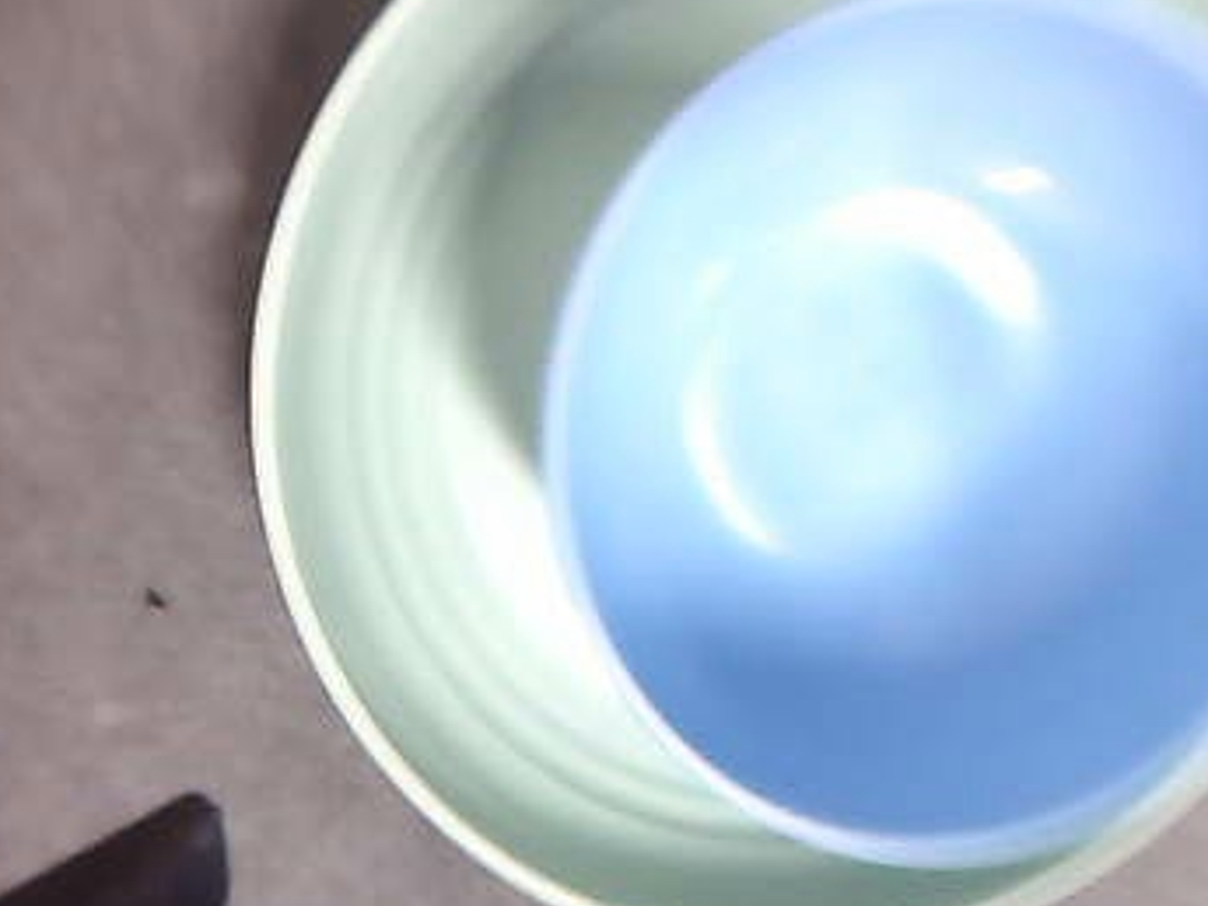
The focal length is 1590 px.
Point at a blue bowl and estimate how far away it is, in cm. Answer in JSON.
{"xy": [971, 376], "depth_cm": 29.6}
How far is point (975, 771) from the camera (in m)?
0.266
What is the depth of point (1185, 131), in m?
0.263
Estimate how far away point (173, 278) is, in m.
0.262
